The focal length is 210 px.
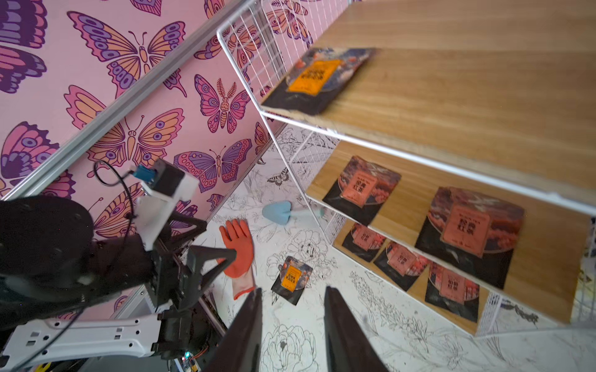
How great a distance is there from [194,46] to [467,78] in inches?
25.35

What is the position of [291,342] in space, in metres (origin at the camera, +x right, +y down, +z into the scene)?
(-0.001, 0.330, 0.463)

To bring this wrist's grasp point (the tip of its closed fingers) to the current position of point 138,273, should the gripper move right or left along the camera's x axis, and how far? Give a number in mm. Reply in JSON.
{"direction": "left", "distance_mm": 159}

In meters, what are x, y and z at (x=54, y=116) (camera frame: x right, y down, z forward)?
(-0.503, -0.131, 0.442)

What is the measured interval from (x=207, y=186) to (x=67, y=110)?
39.4cm

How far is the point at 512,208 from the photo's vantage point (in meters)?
0.232

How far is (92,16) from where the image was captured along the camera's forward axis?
43.4 centimetres

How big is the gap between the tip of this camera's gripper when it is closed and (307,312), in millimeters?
452

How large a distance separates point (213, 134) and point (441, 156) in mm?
707

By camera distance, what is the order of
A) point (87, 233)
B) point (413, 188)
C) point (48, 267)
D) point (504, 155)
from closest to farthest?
point (504, 155) < point (48, 267) < point (87, 233) < point (413, 188)

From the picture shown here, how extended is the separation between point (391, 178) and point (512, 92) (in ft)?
0.597

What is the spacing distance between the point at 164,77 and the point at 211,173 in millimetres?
316

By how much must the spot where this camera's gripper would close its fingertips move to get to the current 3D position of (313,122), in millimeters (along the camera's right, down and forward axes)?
(17, -99, 87)

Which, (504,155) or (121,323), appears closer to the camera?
(504,155)

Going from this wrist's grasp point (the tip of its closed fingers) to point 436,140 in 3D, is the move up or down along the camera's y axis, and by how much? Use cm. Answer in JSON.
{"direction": "up", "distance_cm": 7.4}

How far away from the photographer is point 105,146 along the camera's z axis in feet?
1.699

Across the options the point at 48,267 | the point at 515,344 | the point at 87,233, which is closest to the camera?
the point at 48,267

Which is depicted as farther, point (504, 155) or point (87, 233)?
point (87, 233)

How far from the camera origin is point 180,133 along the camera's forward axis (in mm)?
638

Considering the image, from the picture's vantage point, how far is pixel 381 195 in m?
0.294

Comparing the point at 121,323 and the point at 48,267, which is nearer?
the point at 48,267

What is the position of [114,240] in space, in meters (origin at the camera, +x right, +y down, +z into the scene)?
(-0.180, 0.055, 0.211)

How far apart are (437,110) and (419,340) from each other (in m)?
0.433

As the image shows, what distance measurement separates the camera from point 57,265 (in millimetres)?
135

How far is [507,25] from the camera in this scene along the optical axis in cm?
15.7

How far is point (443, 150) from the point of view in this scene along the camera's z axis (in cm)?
12.3

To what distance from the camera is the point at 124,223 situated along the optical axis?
0.606 metres
